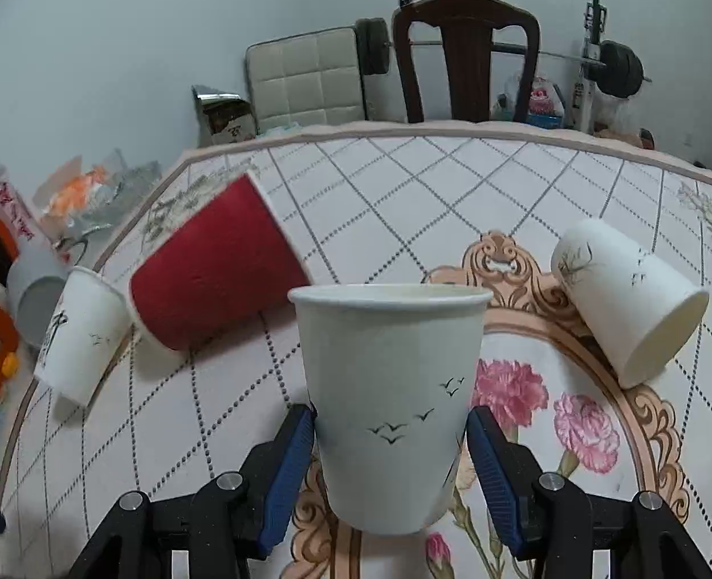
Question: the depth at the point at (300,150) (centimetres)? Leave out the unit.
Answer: 42.4

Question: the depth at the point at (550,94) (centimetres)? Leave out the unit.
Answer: 145.4

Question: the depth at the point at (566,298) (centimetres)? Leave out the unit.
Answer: 20.9

